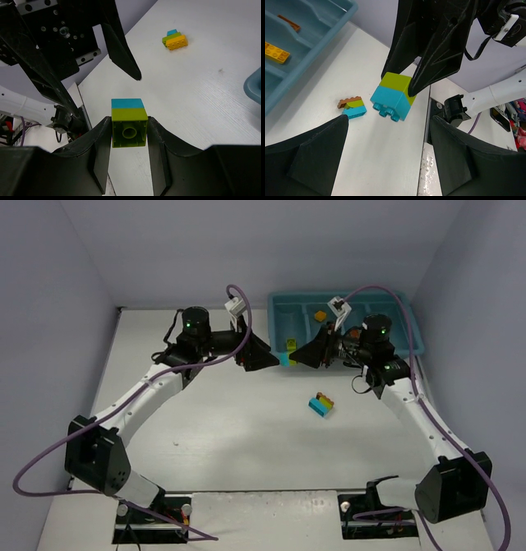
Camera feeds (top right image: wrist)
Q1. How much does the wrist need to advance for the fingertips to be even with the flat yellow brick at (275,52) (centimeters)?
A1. 26.3cm

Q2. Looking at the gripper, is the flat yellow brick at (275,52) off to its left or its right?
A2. Left

